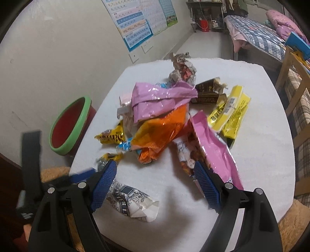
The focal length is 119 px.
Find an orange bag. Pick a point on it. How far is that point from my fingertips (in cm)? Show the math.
Where the fingertips would meet: pixel (156, 163), depth ≈ 12.9 cm
Orange bag: pixel (162, 131), depth ≈ 15.9 cm
Ahead = object depth − fingertip depth = 15.9 − 12.9 = 3.0 cm
Right of the fingertips ≈ 0.9 cm
Down from the fingertips ≈ -3.5 cm
Total distance = √(ahead² + right² + down²) = √(3.0² + 0.9² + (-3.5)²) = 4.7 cm
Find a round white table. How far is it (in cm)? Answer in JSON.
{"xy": [252, 135], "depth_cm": 17.0}
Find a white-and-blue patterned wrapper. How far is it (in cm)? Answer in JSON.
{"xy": [125, 145], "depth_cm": 19.9}
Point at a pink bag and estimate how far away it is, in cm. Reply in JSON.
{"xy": [160, 96], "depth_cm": 17.7}
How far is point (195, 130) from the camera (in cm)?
15.6
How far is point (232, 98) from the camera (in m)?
0.177
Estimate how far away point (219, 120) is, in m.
0.173
